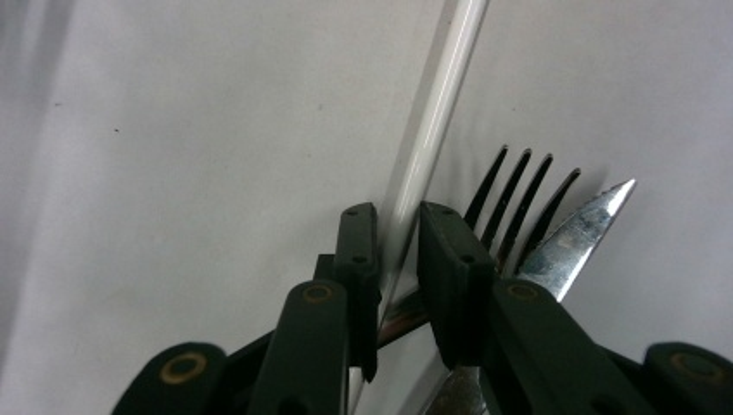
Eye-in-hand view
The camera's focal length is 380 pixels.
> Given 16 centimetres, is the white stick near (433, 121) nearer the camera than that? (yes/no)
yes
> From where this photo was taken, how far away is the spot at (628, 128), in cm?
It's about 10.4 centimetres away.
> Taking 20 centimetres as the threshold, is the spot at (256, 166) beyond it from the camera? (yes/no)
no
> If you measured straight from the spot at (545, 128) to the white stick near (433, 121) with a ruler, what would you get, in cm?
3.2 centimetres
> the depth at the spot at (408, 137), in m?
The camera is 0.105 metres from the spot at (408, 137).
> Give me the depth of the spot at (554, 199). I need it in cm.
It's 10.6 centimetres away.
